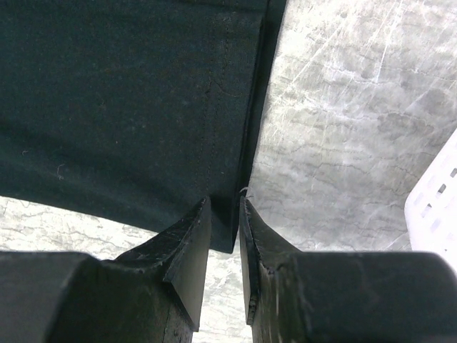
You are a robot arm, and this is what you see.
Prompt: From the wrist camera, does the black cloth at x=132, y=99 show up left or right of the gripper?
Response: Easy: left.

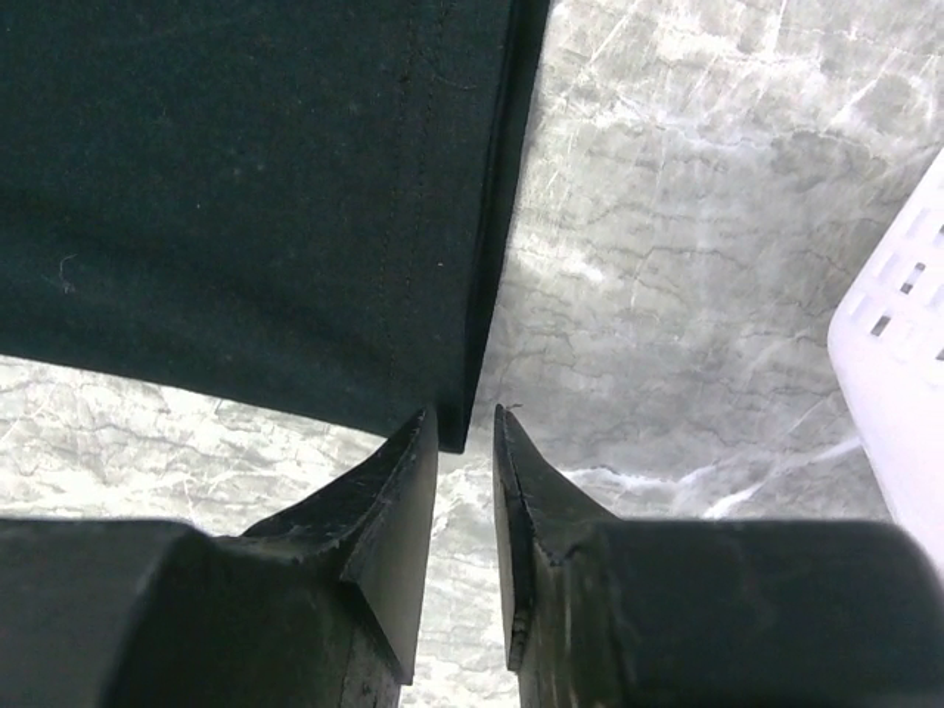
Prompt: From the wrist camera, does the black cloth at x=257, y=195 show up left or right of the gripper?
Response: Easy: left.

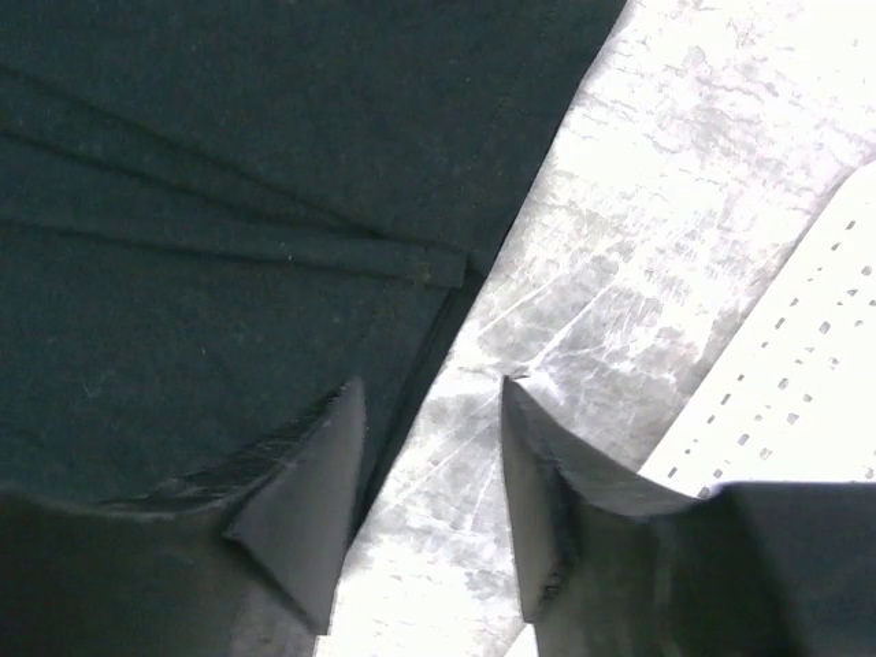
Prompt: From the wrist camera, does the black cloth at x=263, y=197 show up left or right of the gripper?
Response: Easy: left.

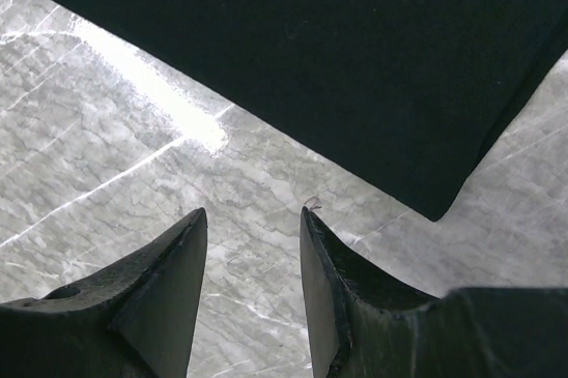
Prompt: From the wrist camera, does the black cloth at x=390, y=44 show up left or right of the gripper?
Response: Easy: right.

